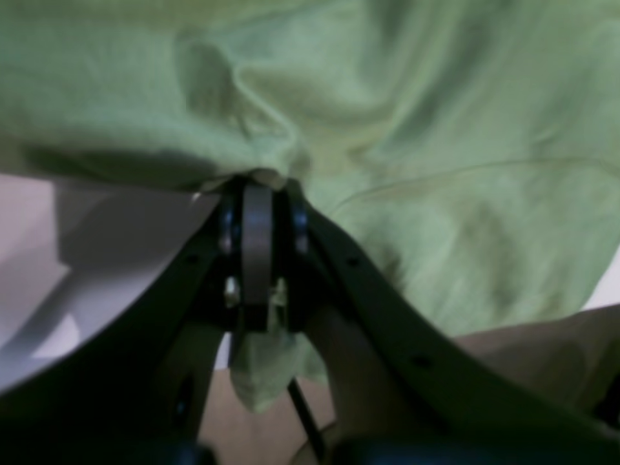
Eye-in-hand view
Looking through the camera, the point at <186, 229> is about 119 mm away.
The point at <557, 165> is at a depth of 177 mm.
The distance from the point at <19, 365> to the point at <186, 229> is 76 mm.
